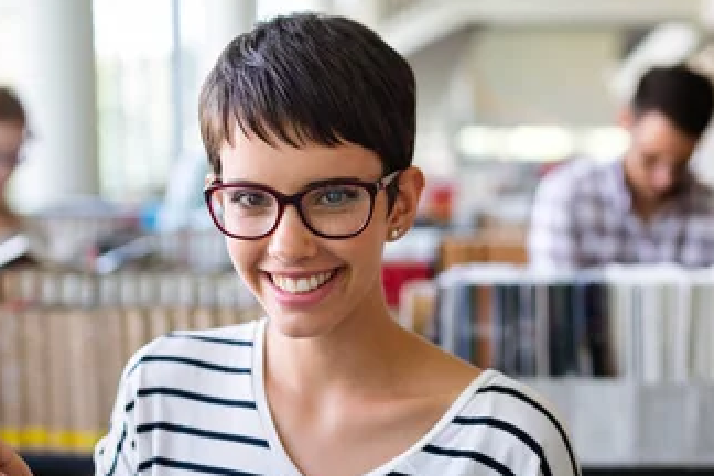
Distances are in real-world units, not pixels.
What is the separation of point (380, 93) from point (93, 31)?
24.5 feet

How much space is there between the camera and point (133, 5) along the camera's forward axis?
11384 millimetres

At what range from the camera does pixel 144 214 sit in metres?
7.50

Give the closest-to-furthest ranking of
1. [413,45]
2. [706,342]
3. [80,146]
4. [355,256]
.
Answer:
[355,256] → [706,342] → [80,146] → [413,45]

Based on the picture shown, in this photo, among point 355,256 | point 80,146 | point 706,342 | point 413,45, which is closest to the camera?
point 355,256

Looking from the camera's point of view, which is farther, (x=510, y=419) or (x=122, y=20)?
(x=122, y=20)

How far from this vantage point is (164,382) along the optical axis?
126cm

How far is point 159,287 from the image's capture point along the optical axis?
2918mm

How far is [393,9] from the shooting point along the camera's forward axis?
76.9 ft

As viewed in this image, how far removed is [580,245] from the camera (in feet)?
11.3

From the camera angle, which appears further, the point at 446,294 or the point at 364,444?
the point at 446,294

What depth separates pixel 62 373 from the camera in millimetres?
2868

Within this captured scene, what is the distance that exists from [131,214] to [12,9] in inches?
88.8

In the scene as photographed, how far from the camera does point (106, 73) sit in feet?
33.9

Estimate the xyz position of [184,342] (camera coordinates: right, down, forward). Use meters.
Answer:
(-0.19, 0.11, 1.31)

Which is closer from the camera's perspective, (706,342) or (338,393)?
(338,393)

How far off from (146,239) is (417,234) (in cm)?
131

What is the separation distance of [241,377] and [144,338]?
63.6 inches

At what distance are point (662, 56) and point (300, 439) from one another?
58.1 feet

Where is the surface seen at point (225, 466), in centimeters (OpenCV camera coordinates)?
(-13, 23, 119)

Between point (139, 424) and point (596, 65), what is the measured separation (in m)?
25.3

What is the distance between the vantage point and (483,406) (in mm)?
1149

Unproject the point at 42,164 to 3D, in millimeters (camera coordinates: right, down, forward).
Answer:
(-2138, -499, 8335)
